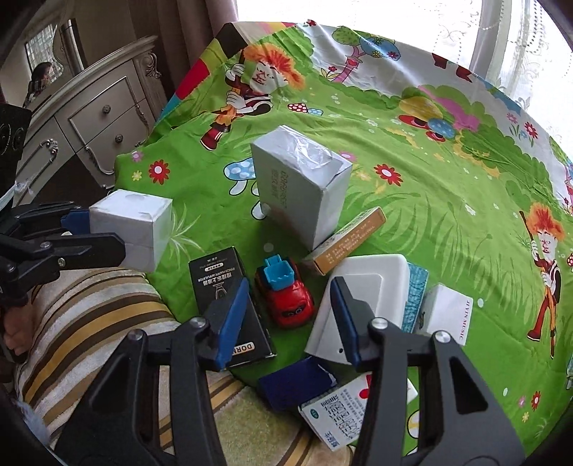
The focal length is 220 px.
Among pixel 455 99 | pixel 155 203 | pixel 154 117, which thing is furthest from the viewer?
pixel 154 117

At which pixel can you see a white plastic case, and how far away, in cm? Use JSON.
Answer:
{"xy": [372, 283], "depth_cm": 13.7}

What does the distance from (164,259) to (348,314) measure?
0.182 meters

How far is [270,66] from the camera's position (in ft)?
1.052

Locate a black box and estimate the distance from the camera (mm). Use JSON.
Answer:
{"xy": [222, 283], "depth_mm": 143}

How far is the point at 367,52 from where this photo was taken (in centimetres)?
35.5

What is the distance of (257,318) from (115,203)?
0.370ft

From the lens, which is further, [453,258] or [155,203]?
[453,258]

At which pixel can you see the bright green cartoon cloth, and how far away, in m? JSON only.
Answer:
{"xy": [411, 200], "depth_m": 0.230}

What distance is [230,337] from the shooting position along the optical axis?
7.8 cm

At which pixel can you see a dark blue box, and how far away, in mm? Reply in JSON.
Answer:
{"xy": [294, 386], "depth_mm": 115}

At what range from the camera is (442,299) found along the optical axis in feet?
0.413

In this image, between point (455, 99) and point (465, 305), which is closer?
point (465, 305)

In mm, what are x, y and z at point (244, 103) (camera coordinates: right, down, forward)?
(-78, -205, 333)

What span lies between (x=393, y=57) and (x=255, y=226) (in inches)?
18.50

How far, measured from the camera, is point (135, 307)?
12.9cm

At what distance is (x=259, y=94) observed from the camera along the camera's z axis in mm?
337

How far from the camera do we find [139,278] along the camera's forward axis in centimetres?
15.8

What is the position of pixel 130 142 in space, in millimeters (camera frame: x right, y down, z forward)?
(-503, -254, 530)

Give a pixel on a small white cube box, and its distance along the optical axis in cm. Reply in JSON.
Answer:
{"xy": [131, 227], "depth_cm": 9.4}

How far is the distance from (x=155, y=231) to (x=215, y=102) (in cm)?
30.2

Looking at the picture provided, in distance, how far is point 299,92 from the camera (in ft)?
1.178

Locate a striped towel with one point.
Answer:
(85,322)
